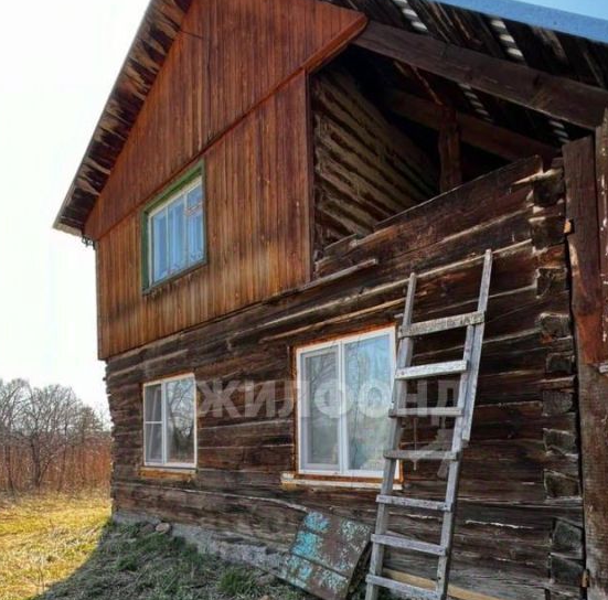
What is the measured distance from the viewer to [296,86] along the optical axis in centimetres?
678

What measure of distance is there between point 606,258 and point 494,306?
996mm

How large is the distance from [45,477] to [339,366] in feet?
59.0

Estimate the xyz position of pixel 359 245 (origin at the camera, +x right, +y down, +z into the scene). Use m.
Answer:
(0.55, -0.54, 5.96)

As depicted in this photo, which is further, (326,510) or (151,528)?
(151,528)

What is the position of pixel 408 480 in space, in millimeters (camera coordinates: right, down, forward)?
(904, 1552, 5206)

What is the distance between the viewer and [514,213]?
4.59m

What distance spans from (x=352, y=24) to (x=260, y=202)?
7.62 feet

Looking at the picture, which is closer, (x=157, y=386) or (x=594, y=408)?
(x=594, y=408)

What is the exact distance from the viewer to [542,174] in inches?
172

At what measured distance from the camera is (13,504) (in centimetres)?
1692

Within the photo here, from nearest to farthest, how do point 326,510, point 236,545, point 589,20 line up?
point 589,20 < point 326,510 < point 236,545

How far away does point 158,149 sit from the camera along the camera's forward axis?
994cm

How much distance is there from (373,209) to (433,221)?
2.08 m

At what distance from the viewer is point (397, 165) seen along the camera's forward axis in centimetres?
792

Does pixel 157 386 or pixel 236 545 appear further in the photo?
pixel 157 386

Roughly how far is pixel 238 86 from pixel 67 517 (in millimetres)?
10339

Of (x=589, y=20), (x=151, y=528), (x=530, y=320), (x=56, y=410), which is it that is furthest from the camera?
(x=56, y=410)

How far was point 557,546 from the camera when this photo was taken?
4.07 meters

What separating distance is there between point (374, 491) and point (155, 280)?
231 inches

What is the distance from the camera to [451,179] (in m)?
6.07

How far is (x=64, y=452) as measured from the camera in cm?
2112

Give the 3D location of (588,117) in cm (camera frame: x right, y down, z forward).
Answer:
(193, -124, 401)
